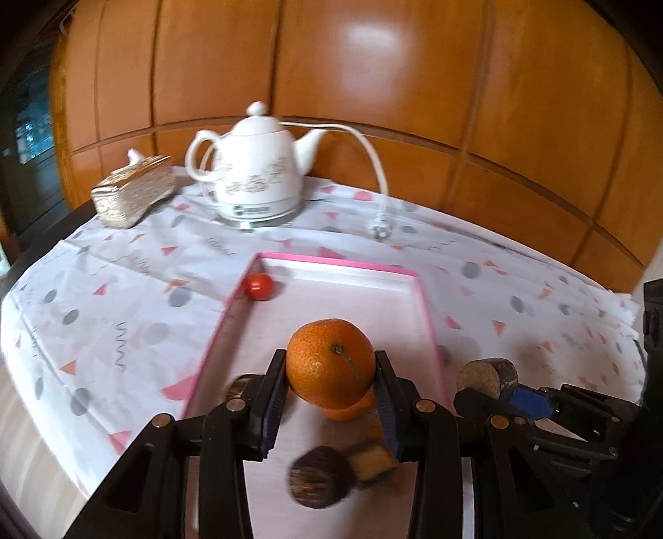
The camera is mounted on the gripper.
Is pixel column 533, row 381 nearer the camera than pixel column 404, row 151, or is it the reverse?
(A) pixel column 404, row 151
(B) pixel column 533, row 381
Answer: B
I need to know: is pixel column 152, row 282 nearer the camera than pixel column 487, row 256 is?
(A) Yes
(B) No
Answer: A
Give me the range from the camera to pixel column 470, row 253.
(A) 0.104 m
(B) 0.202 m
(C) 0.393 m
(D) 0.765 m
Answer: C
How far is pixel column 152, row 282 from pixel column 279, row 71?
(A) 0.450 m
(B) 0.919 m
(C) 1.876 m
(D) 3.831 m
Answer: A
